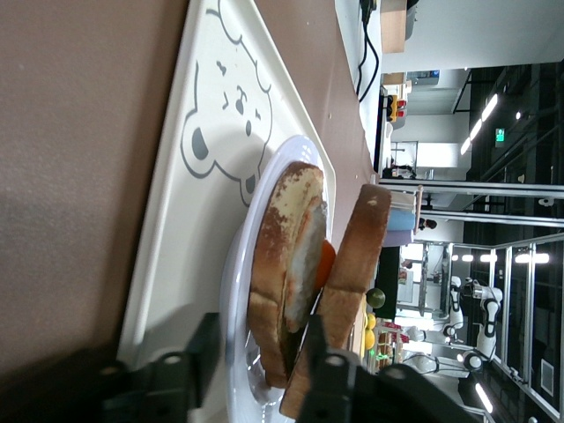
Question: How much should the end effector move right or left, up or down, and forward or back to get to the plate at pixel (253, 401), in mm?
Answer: left: 7, down: 39 and forward: 15

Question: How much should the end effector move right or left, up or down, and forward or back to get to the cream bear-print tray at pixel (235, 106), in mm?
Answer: left: 21, up: 127 and forward: 64

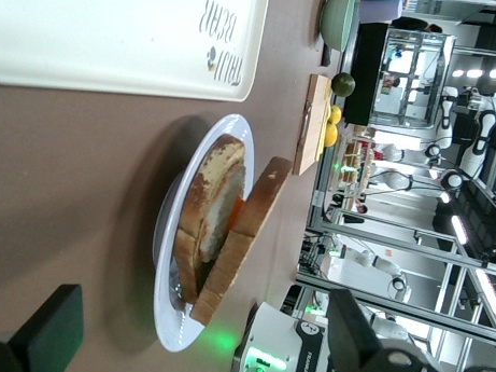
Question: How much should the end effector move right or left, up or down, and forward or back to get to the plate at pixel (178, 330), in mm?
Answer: left: 38, down: 112 and forward: 191

